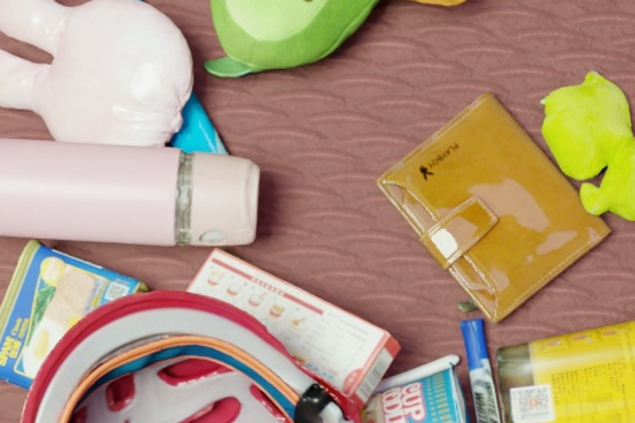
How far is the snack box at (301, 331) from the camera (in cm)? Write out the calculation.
Opposite edges: (208, 255), (385, 374)
Actual size ≈ 14.1 cm
Size in the image = √((385 − 208)² + (374 − 255)²) = 213 px
Focal length ≈ 1230 px
Depth = focal length × actual size / size in the image = 1230 × 14.1 / 213 = 81.4 cm
